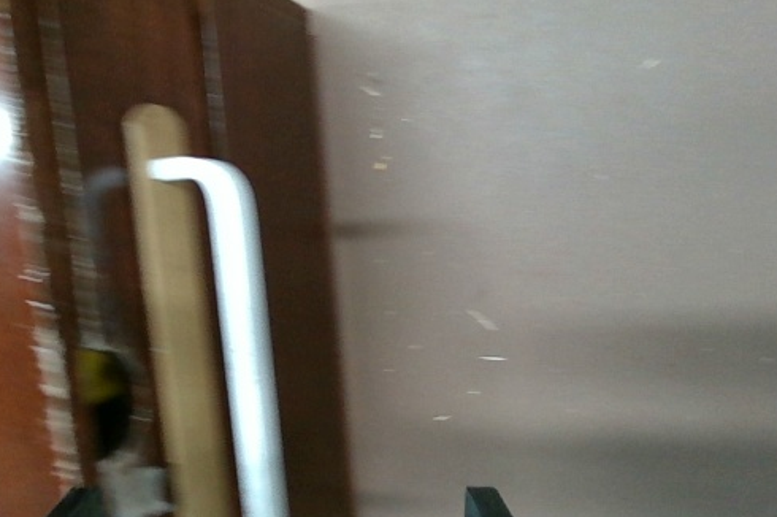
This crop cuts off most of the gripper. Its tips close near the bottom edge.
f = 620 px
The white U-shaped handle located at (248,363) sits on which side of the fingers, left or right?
Hmm, left.
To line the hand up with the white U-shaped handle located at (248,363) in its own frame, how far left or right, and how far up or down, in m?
Move the gripper 0.016 m to the left and 0.028 m up.
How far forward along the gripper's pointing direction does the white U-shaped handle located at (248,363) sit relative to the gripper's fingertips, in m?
Estimated 0.050 m.
